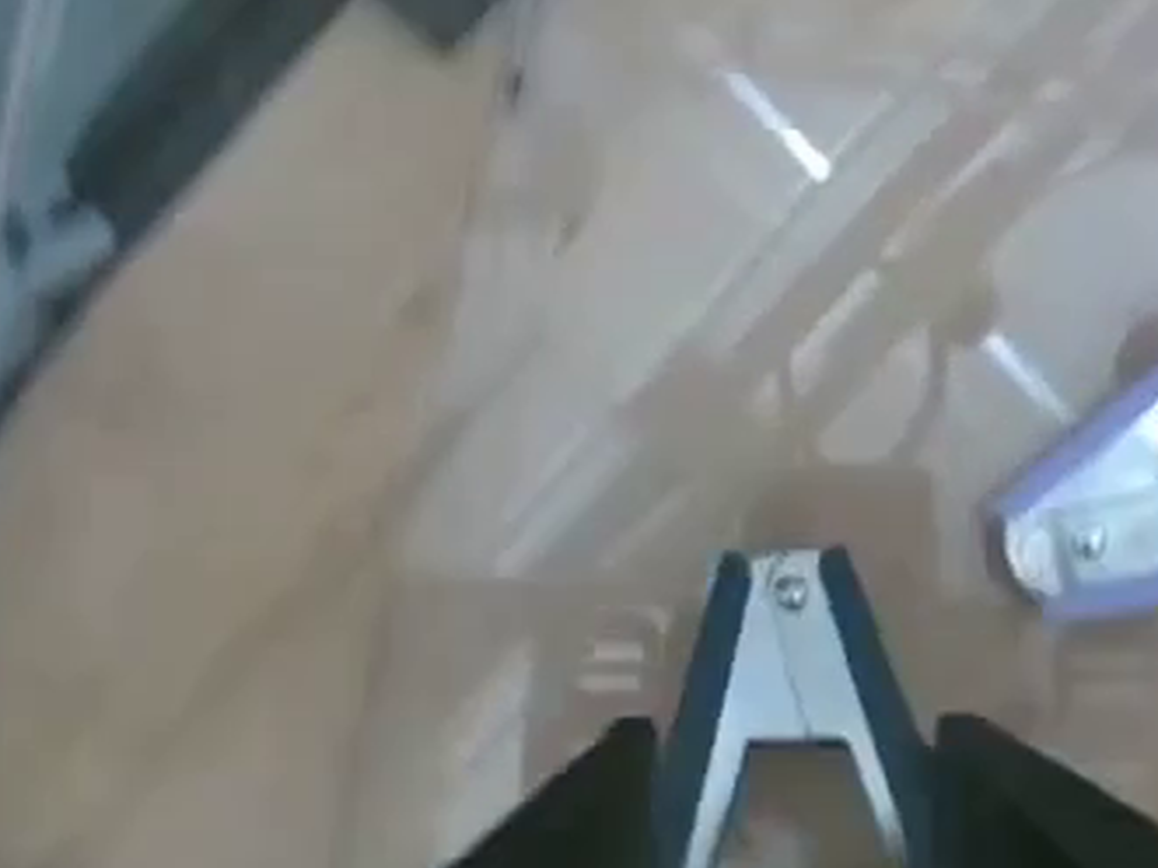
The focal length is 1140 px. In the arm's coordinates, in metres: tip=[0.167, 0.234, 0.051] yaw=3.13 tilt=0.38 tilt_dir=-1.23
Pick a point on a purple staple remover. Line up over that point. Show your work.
Purple staple remover: pixel (1121, 530)
Going straight down, the gripper lands at: (820, 716)
Offset right in the image ~ 0.040 m
Offset up in the image ~ 0.024 m
Image right, in the arm's axes = (cos(yaw), sin(yaw)) = (cos(3.13), sin(3.13)) = (-1.000, 0.012)
Image up, in the arm's axes = (-sin(yaw), cos(yaw)) = (-0.012, -1.000)
Move = offset right * image right + offset up * image up = 0.040 * (-1.000, 0.012) + 0.024 * (-0.012, -1.000) = (-0.040, -0.024) m
New position = tip + move = (0.167, 0.234) + (-0.040, -0.024) = (0.127, 0.210) m
Length of the move = sqrt((-0.040)**2 + (-0.024)**2) = 0.047 m
Already lined up (within 0.02 m)? 0.047 >= 0.02, so no
